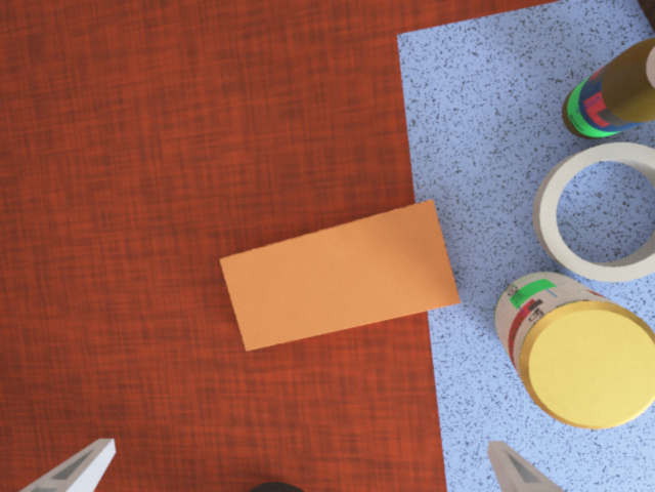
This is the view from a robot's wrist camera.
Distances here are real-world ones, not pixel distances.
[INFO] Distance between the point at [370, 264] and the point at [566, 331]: 14.6 centimeters
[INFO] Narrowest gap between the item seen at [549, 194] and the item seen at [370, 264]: 6.8 centimeters
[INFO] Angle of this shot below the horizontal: 76 deg
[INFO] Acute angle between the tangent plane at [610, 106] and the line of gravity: 0 deg
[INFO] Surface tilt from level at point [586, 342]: 0 deg
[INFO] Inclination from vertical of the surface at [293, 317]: 90 deg
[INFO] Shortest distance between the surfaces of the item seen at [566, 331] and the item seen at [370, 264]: 2.9 centimeters
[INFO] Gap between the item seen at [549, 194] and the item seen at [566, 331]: 0.5 centimeters
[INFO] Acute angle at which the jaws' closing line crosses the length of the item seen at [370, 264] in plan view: 16 deg
